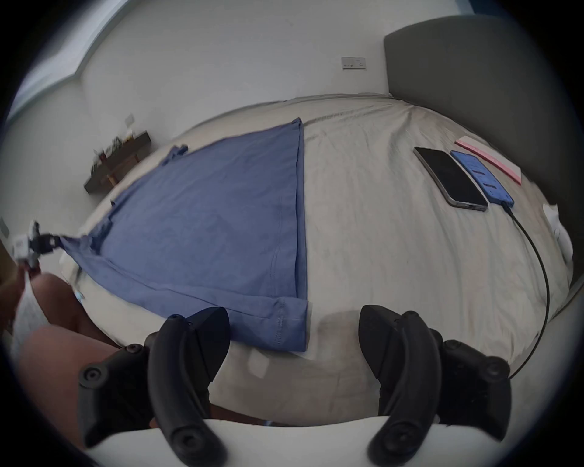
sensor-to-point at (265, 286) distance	123 millimeters.
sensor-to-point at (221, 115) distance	1141 millimeters.
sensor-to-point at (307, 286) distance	119 millimeters.
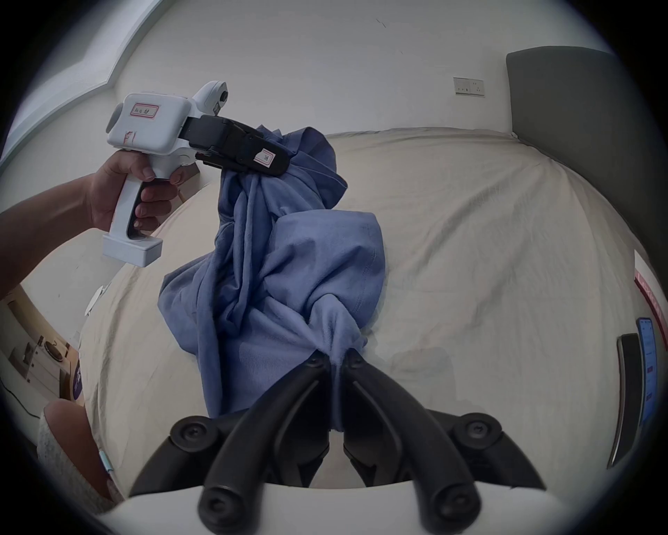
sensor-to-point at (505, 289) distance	141 millimeters.
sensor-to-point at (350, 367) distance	85 millimeters.
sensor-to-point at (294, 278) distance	151 millimeters.
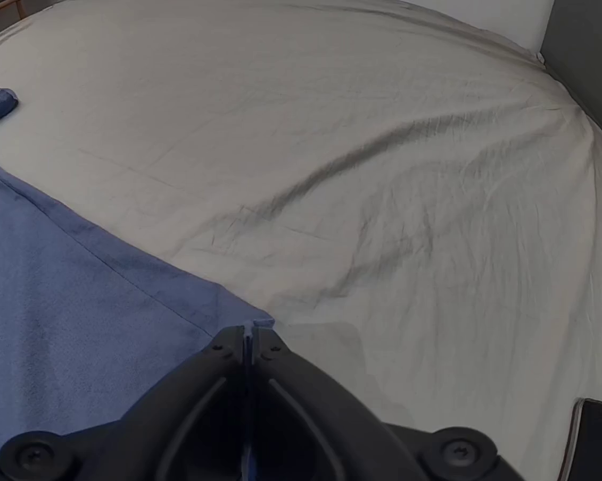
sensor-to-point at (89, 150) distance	225 millimeters.
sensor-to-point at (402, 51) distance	445 millimeters.
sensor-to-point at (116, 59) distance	340 millimeters.
